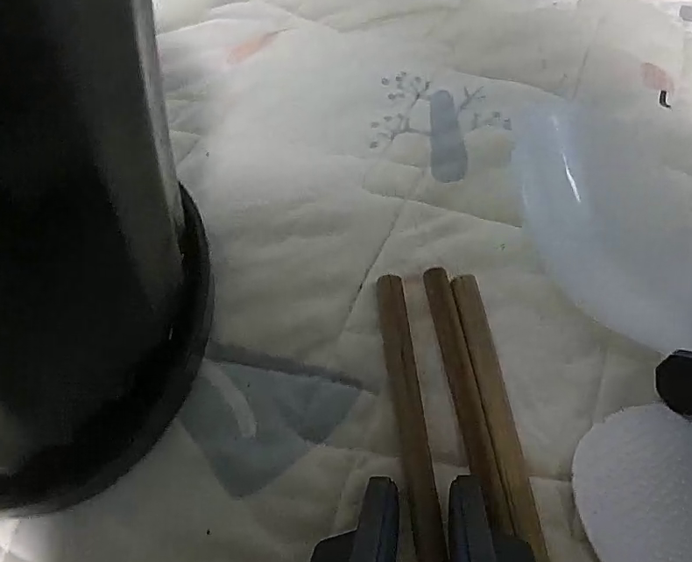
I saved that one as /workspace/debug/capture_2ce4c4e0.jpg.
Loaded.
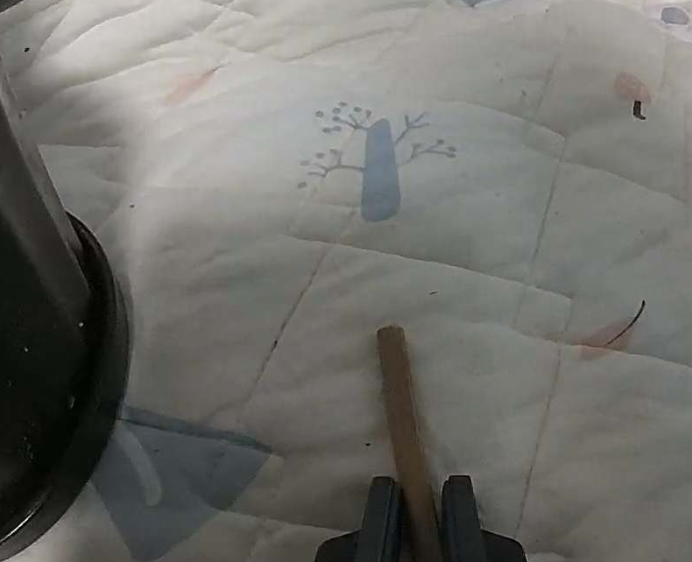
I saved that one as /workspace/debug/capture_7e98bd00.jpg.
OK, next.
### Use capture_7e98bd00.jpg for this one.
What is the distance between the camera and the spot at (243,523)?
4.6 inches.

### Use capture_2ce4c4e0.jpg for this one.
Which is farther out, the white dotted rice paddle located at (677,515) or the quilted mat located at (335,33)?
The quilted mat.

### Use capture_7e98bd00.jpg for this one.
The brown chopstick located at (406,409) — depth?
5.1 inches.

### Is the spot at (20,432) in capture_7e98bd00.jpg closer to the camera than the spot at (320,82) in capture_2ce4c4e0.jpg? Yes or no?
Yes.

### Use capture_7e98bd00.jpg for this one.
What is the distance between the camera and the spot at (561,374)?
5.6 inches.

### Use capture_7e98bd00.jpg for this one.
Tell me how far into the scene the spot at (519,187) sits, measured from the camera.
7.0 inches.

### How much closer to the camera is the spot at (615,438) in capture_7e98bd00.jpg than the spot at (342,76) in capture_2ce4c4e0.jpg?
2.7 inches.

